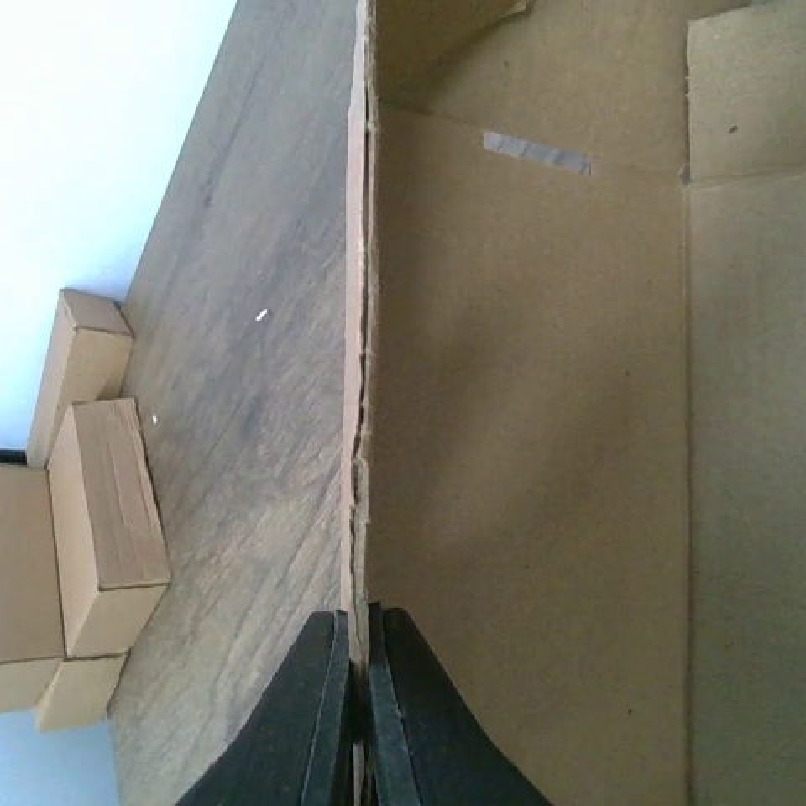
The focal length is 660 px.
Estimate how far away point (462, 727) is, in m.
0.061
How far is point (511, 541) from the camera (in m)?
0.128
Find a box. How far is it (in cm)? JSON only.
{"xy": [108, 533], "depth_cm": 47.9}
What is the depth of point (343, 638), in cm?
8.2
